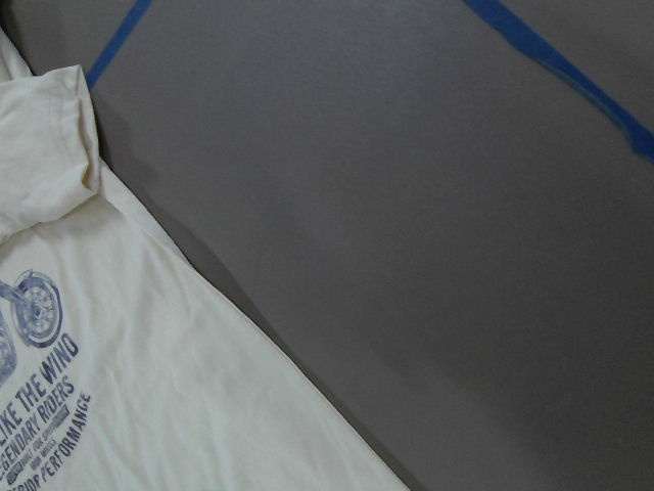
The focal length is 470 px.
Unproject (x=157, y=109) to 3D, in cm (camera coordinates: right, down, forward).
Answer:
(-10.4, -8.2, 28.8)

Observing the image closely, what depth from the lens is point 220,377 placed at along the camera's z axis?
26.9 centimetres

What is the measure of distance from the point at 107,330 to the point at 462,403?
0.22 m

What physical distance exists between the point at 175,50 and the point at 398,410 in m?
0.24

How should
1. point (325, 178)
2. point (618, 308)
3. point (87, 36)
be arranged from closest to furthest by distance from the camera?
point (618, 308) → point (325, 178) → point (87, 36)

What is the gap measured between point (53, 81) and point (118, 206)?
9.7 cm

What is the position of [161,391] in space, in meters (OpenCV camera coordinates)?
(-0.100, 0.088, 0.284)

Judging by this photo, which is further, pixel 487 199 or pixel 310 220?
pixel 310 220

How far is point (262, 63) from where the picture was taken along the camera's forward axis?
25.9cm

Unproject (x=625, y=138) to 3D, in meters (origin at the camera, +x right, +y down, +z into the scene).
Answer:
(0.122, -0.043, 0.193)

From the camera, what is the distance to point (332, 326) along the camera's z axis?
244mm

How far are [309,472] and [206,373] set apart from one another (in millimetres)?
79

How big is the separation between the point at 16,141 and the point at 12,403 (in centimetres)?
18.7

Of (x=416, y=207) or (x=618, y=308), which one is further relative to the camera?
(x=416, y=207)

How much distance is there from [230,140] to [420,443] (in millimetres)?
188

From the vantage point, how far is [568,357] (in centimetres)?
20.2

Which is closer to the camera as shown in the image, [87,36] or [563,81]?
[563,81]

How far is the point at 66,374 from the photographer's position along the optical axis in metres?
0.32

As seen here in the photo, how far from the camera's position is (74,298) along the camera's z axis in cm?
31.5

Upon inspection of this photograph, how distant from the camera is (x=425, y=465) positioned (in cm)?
22.6

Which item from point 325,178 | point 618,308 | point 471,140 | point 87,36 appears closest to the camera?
point 618,308

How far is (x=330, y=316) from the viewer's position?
0.24m

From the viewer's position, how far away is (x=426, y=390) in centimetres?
22.6
